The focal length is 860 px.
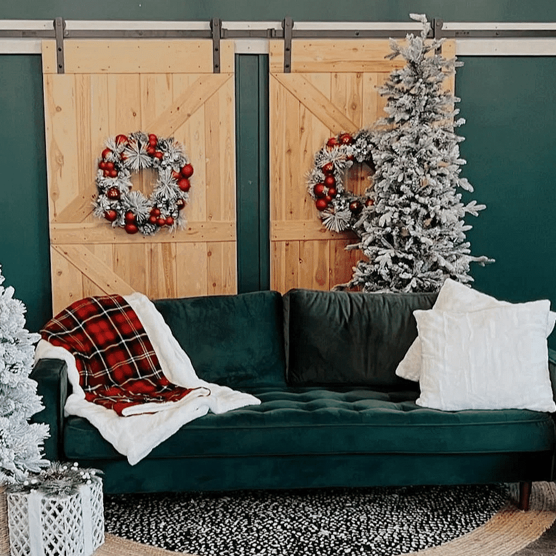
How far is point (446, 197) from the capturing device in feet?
15.1

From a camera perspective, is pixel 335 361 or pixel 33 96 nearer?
pixel 335 361

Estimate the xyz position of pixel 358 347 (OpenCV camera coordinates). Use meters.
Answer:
(0.39, 0.34, 4.16)

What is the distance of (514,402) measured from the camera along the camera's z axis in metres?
3.53

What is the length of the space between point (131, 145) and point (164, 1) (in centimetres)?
86

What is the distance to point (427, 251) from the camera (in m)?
4.62

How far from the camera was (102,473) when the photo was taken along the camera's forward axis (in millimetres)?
3404

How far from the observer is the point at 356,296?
4.31m

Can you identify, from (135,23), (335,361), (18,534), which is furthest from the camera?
(135,23)

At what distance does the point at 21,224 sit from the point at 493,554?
3.28 meters

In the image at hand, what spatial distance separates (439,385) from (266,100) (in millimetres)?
2267

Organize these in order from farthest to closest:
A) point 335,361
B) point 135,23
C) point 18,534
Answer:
point 135,23
point 335,361
point 18,534

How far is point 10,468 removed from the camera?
3149mm

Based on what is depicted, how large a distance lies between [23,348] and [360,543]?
149cm

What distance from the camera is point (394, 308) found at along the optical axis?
13.9 feet

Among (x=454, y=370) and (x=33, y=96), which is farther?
(x=33, y=96)

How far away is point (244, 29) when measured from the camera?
199 inches

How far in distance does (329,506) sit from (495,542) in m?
0.73

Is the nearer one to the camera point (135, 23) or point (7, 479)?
point (7, 479)

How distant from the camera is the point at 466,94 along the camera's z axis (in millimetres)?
5181

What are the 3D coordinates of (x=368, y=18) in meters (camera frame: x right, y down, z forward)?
(0.53, -1.53, 5.11)

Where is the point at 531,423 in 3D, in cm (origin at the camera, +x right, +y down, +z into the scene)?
(104, 59, 348)

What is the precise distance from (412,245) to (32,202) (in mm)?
2218
